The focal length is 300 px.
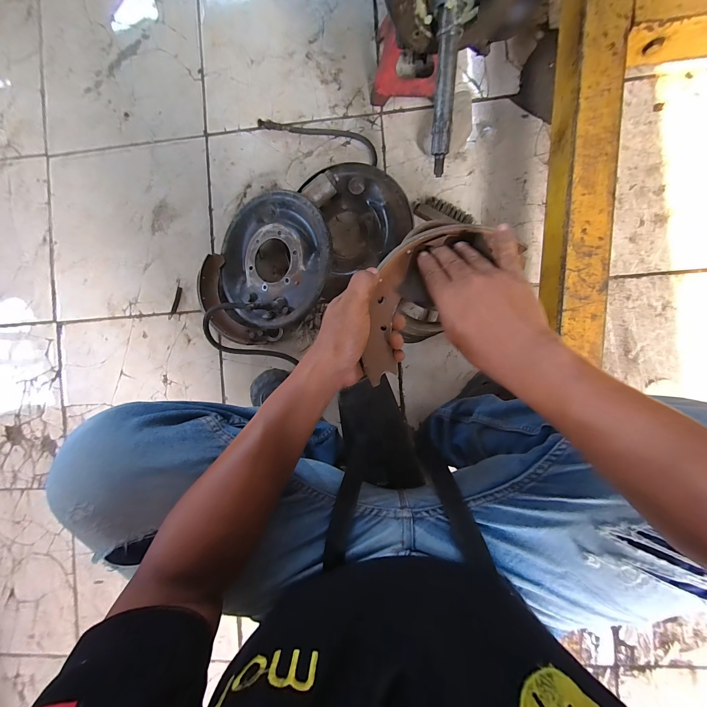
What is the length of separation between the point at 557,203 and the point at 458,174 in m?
0.229

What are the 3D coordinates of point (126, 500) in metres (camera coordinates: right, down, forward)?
(-0.193, 0.125, 0.256)

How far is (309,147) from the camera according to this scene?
67.1 centimetres

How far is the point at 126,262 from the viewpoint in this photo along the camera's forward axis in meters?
0.707

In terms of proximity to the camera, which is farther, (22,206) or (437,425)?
(22,206)

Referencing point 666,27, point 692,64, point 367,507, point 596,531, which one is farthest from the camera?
point 692,64

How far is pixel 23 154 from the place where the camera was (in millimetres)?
720

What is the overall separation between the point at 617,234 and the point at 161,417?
87.4 cm

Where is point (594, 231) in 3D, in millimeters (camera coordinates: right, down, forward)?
(379, -192, 472)

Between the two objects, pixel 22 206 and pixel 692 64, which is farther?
pixel 22 206

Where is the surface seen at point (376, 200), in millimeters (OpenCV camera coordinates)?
(47, -306, 599)

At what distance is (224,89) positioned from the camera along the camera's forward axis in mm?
680

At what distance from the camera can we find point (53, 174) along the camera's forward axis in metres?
0.718

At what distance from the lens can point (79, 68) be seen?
698mm

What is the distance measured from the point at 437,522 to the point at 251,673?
22.3 centimetres

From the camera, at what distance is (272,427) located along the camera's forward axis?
26.5 centimetres

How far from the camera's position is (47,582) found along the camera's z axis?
72.7cm

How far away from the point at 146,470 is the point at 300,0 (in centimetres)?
96.6

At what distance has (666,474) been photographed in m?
0.195

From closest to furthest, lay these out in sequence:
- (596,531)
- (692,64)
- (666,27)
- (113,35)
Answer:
(596,531)
(666,27)
(692,64)
(113,35)

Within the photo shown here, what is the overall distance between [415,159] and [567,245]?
37.0 cm

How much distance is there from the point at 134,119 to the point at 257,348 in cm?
61.3

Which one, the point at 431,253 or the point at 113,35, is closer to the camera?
the point at 431,253
